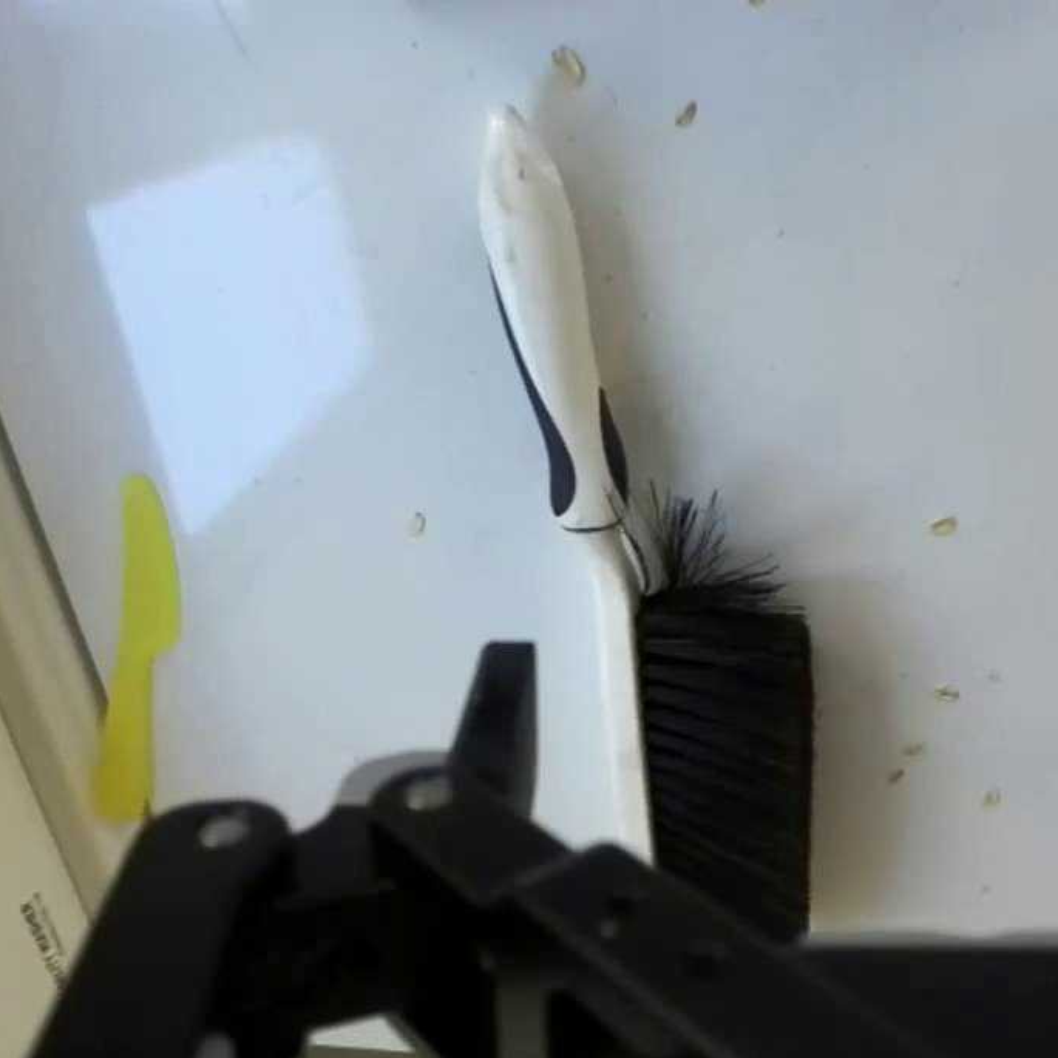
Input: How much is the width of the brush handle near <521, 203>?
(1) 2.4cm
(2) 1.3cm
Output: (1)
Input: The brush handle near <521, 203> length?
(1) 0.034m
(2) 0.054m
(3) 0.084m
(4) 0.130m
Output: (4)
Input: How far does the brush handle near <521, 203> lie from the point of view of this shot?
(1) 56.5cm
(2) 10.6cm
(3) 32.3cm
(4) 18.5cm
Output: (3)
